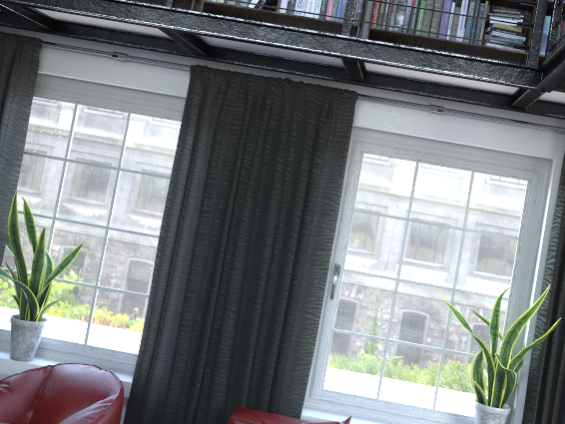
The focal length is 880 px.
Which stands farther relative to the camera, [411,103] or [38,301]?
[38,301]

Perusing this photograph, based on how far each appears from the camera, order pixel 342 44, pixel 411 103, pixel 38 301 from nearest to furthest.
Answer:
pixel 342 44 → pixel 411 103 → pixel 38 301

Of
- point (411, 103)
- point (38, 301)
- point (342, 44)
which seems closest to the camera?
point (342, 44)

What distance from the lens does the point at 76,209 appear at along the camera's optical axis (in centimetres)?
526

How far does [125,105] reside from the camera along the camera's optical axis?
204 inches

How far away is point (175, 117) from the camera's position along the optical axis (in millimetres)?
5141

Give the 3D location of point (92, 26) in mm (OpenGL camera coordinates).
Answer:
(-1062, 1042, -5002)

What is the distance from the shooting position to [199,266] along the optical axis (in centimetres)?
489

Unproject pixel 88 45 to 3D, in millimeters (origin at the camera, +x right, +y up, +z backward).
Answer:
(-1101, 950, -5089)

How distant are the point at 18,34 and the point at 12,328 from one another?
1.65 meters

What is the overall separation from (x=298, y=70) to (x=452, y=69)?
3.91ft

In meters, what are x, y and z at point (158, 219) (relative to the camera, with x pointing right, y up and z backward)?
(-0.71, -0.04, -5.19)

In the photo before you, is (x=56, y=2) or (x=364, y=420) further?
(x=364, y=420)

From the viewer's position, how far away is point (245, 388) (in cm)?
484

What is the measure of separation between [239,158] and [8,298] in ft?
5.29

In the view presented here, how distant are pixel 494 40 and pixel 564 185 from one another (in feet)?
2.84

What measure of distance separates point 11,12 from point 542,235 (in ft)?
9.98

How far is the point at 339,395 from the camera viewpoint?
502 cm

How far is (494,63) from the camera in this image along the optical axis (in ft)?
12.7

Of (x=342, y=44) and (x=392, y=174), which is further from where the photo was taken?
(x=392, y=174)

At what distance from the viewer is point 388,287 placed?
16.4 ft

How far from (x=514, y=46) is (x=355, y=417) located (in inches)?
90.2

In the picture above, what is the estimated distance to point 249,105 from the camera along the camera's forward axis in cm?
485
